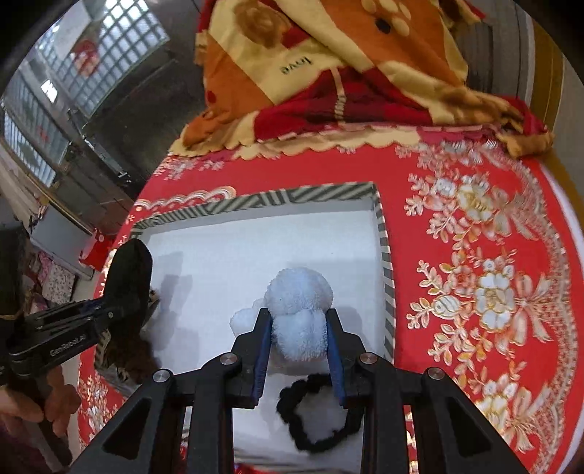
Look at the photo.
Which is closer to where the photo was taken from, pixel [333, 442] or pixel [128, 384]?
Should be pixel [333, 442].
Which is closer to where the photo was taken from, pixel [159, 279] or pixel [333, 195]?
Should be pixel [333, 195].
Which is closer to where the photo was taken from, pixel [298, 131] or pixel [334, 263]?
Should be pixel [334, 263].
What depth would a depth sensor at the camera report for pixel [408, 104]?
Close to 244 mm.
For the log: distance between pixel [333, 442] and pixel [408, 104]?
About 405 mm apart.
